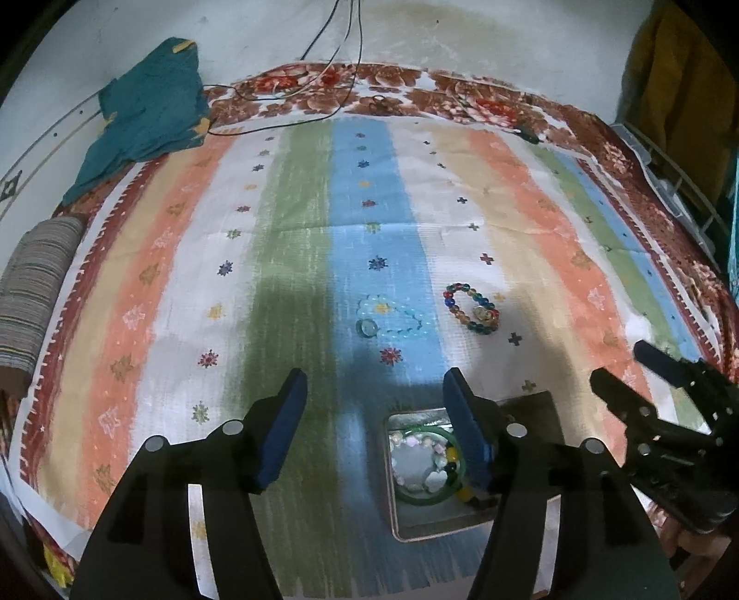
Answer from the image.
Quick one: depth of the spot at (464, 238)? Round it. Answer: It's about 36 centimetres away.
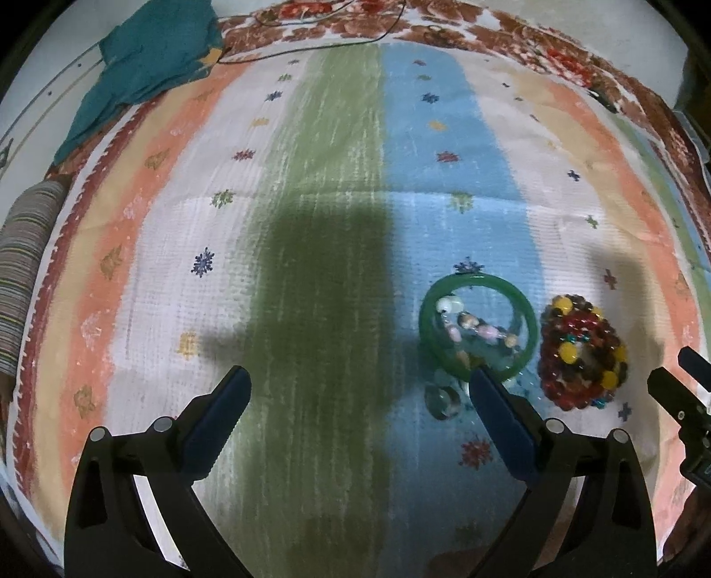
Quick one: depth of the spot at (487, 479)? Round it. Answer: It's about 12 centimetres away.
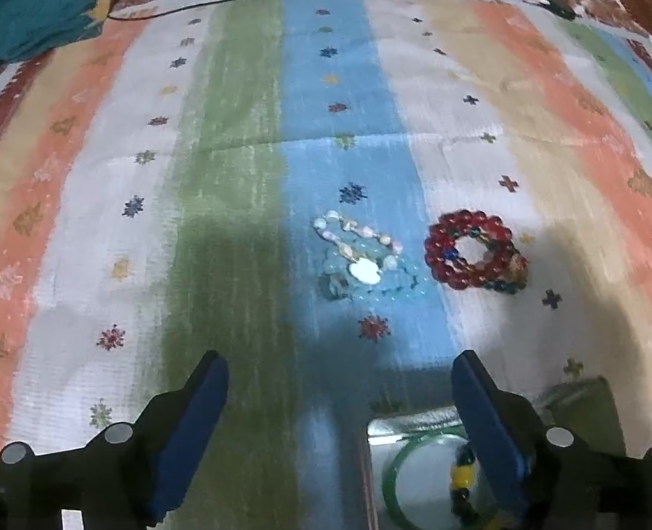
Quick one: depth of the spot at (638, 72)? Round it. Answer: It's about 49 centimetres away.
